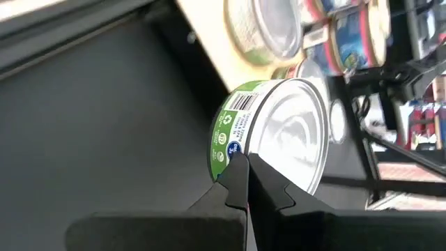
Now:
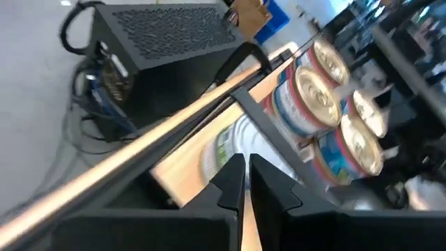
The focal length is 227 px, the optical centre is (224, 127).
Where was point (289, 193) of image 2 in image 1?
on the gripper
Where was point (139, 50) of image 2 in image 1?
out of view
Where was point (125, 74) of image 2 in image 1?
out of view
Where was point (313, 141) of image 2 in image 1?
[330, 22]
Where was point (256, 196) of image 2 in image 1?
on the gripper
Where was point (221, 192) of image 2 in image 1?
on the gripper
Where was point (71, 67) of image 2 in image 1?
out of view
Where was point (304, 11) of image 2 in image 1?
out of view
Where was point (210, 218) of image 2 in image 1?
on the gripper
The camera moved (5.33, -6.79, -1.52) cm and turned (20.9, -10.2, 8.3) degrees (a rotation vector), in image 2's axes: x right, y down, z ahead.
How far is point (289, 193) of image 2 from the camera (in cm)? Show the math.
In image 1: it moves with the camera, so can't triangulate
Depth by eye ~ 6.7 cm
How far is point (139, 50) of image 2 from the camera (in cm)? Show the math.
In image 1: out of view, so can't triangulate
Depth by eye ~ 66.9 cm
